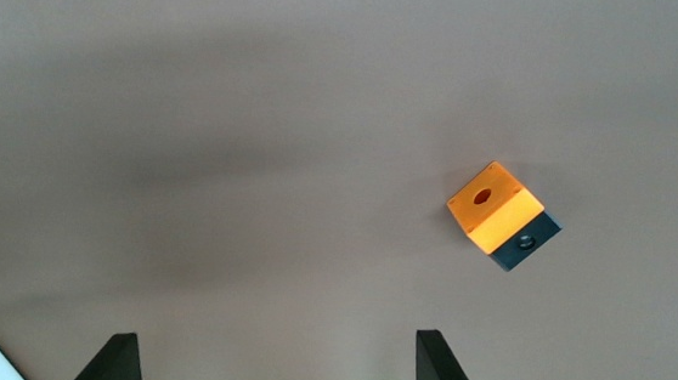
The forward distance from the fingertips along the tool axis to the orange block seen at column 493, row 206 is 292 mm.
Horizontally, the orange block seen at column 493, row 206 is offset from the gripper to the right.
